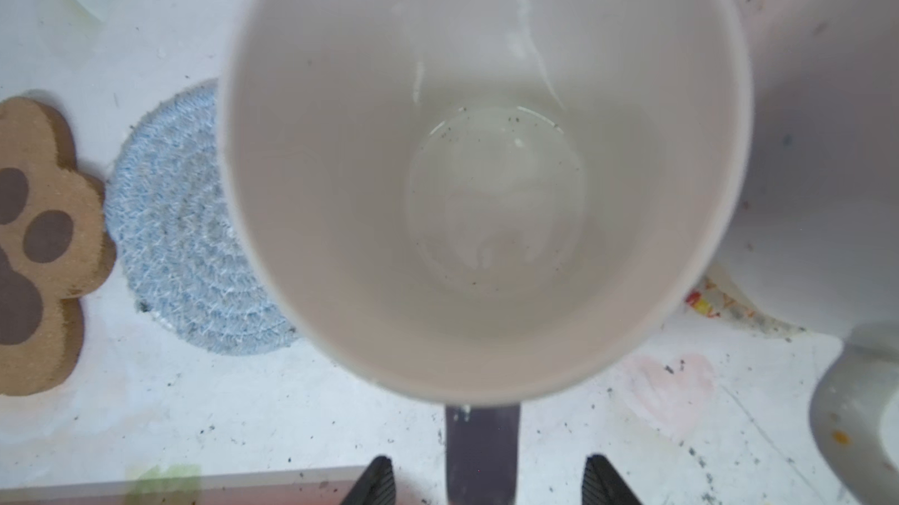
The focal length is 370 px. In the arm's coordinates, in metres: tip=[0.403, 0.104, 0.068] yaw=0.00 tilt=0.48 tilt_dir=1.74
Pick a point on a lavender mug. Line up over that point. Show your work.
Lavender mug: at (484, 141)
Going straight down, the gripper lands at: (491, 472)
Offset right in the image ≈ -0.007 m
Offset up in the image ≈ 0.091 m
Image right, in the arm's axes = (cos(yaw), sin(yaw)) = (cos(0.00), sin(0.00)) = (1.000, 0.000)
Image up, in the arm's axes = (-sin(yaw), cos(yaw)) = (0.000, 1.000)
Move = offset right · image right + offset up · image up = -0.007 · (1.000, 0.000) + 0.091 · (0.000, 1.000) = (-0.007, 0.091) m
New position = tip + move = (0.403, 0.104) + (-0.007, 0.091) = (0.396, 0.195) m
Length of the move = √((-0.007)² + 0.091²) = 0.091 m
Lined up already (within 0.02 m)? 0.091 ≥ 0.02, so no
